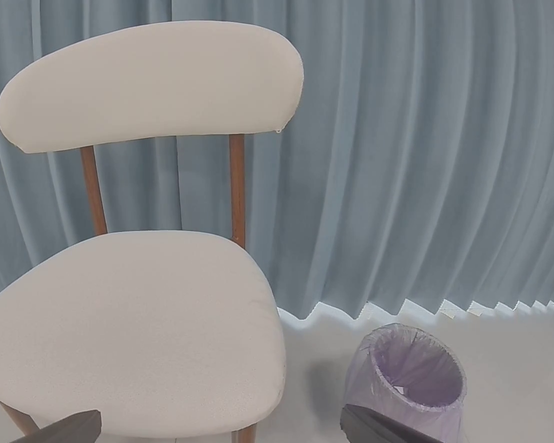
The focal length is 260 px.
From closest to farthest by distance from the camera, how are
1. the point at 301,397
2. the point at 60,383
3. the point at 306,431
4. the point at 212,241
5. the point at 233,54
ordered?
the point at 60,383 < the point at 233,54 < the point at 212,241 < the point at 306,431 < the point at 301,397

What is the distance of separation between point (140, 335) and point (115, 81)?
1.150 ft

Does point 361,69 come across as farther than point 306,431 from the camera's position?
Yes

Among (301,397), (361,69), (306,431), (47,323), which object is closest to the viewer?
(47,323)

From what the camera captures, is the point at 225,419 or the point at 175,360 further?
the point at 175,360

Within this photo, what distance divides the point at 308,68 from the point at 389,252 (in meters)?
0.62

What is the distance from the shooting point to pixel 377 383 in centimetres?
42.4

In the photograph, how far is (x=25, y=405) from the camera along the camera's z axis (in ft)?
0.38

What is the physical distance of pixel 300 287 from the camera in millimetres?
844

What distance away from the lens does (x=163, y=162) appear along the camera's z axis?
1.923 ft

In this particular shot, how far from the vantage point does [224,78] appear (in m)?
0.34

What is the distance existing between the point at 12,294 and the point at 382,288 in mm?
1041

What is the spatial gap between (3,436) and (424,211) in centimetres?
134.6

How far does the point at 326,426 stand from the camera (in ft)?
1.72

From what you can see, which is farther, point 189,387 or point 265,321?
point 265,321

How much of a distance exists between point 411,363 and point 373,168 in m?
0.52

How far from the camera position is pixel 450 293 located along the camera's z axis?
105.2cm

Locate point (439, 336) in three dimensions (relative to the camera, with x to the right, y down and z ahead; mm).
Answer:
(651, 399, 886)

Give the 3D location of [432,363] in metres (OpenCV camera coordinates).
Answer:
(0.385, 0.304, 0.523)

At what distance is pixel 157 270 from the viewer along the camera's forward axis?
33.4 cm

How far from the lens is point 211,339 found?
0.754 feet

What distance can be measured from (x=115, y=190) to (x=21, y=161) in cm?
31.0

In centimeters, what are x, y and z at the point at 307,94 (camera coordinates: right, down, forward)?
(8.5, -32.4, 66.2)
